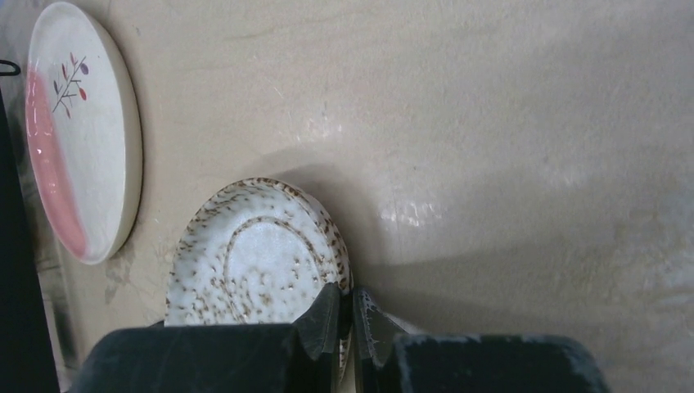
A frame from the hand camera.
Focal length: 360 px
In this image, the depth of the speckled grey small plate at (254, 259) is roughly 6.9 in.
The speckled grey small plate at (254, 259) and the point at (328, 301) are 2.9 in apart.
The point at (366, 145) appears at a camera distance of 5.7 in.
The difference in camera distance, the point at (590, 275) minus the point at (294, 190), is -1.8 in.
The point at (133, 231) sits 10.8 in from the camera.
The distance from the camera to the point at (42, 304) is 14.4 in.
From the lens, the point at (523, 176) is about 4.4 in away.
